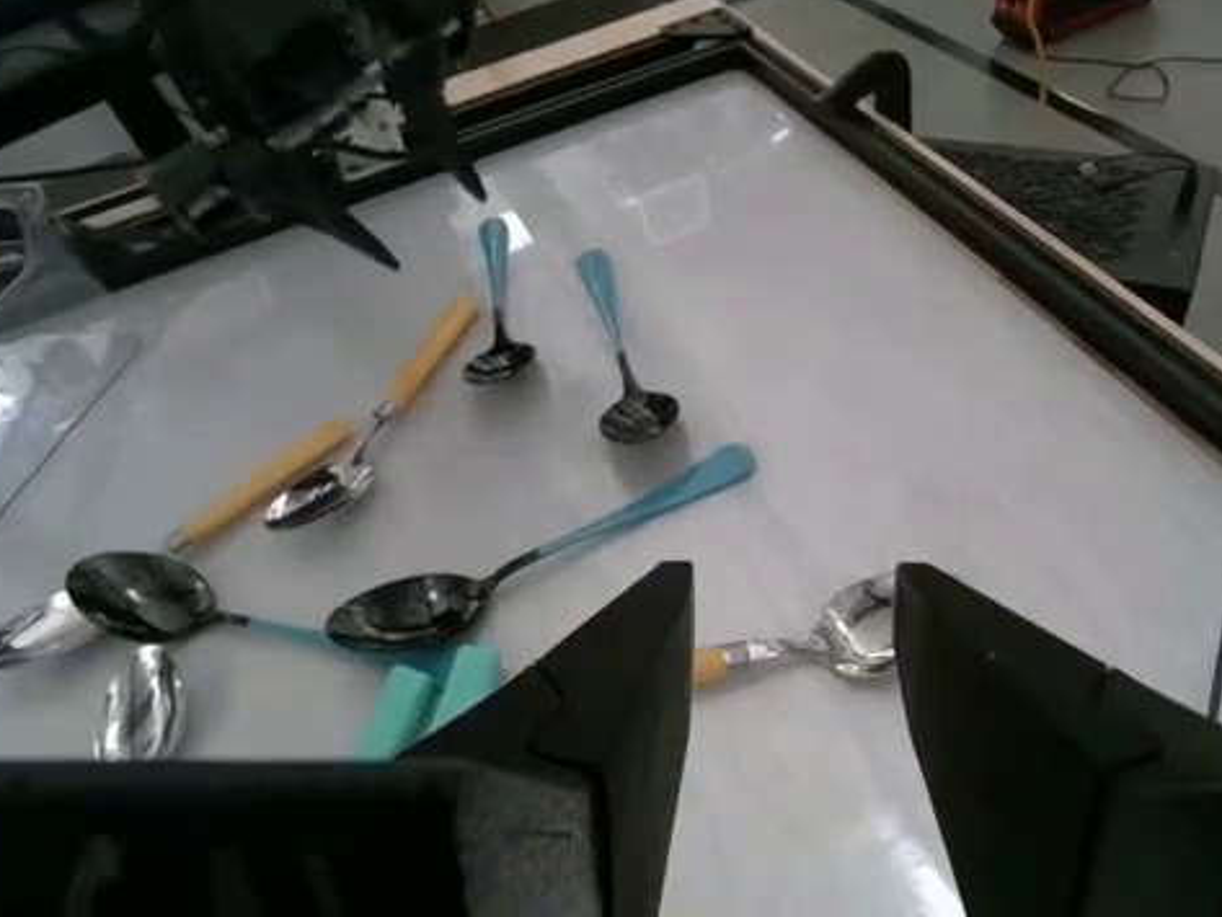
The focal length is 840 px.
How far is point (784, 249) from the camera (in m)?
0.52
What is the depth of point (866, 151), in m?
0.56
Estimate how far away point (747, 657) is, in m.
0.34
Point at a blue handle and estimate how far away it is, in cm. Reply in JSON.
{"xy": [724, 466], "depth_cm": 40.5}
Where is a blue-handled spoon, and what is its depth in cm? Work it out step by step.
Pixel: (414, 610)
Opposite edges: (339, 642), (753, 474)
Size in the image = sqrt((753 - 339)**2 + (642 - 474)**2) = 447 px
Physical size ~ 19.6 cm
Depth = focal length * physical size / size in the image = 840 * 19.6 / 447 = 36.8 cm
